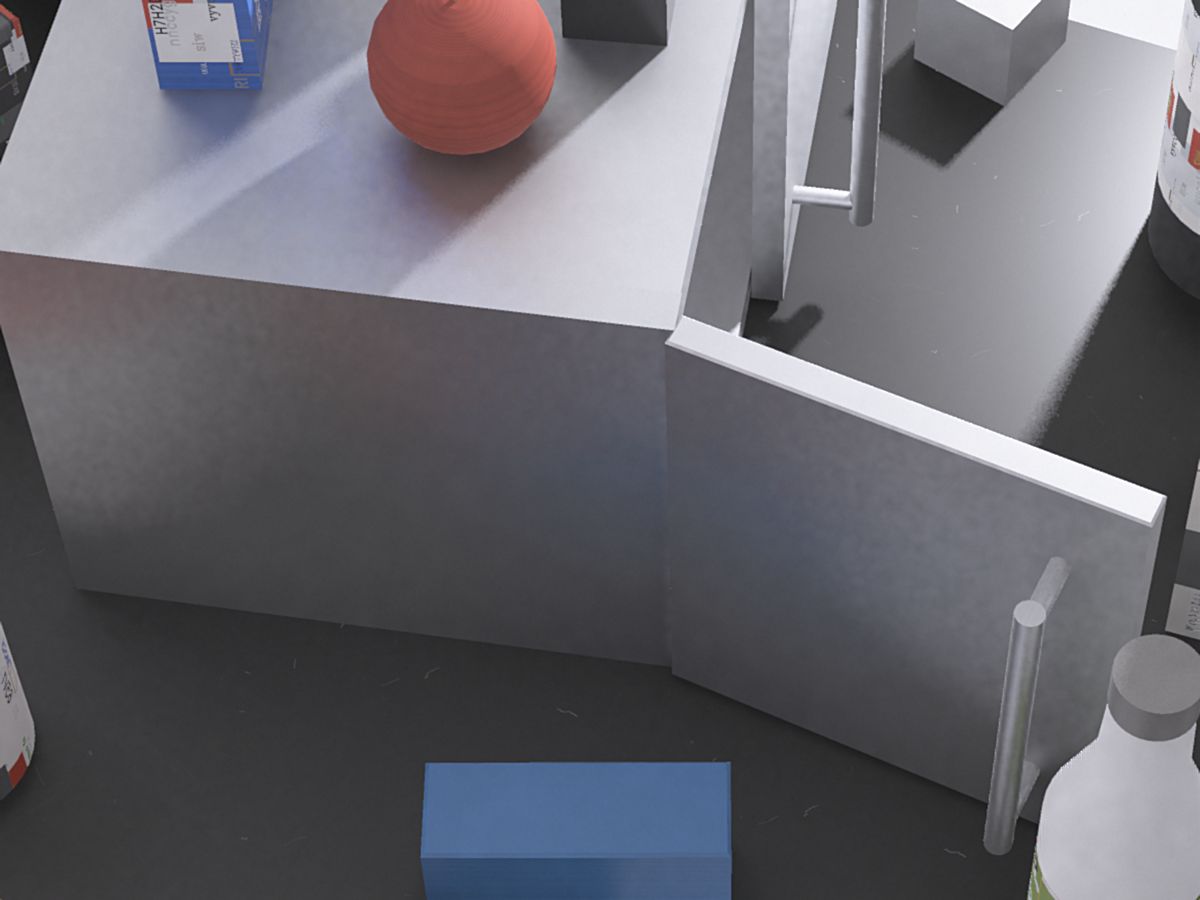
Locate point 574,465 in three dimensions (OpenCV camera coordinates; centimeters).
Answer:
(-1.0, 0.6, 121.2)

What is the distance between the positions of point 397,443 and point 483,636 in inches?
5.13

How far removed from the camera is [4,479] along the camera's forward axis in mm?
1380

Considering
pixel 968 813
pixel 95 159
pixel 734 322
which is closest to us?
pixel 95 159

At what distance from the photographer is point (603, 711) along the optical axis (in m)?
1.302

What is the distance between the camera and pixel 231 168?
118.7cm

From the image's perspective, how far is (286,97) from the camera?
120.7 centimetres

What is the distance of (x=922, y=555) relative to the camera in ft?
3.801

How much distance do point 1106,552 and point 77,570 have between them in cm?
45.2

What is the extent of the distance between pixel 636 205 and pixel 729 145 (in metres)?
0.294

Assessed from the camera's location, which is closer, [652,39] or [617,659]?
[652,39]

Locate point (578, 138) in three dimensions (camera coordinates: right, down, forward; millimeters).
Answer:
(-8, -115, 1191)

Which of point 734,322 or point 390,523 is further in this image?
point 734,322

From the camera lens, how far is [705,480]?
118.8 centimetres

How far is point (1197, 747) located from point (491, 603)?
0.942 ft

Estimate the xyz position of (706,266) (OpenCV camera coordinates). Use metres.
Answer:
(0.047, -0.080, 1.416)

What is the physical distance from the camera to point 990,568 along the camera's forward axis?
1145 millimetres

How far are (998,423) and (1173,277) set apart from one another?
11.2cm

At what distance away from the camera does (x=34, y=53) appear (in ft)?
5.011

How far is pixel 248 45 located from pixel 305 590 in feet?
0.793

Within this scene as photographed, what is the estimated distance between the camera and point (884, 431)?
1112mm

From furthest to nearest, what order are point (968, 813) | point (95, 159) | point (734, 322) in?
point (734, 322)
point (968, 813)
point (95, 159)
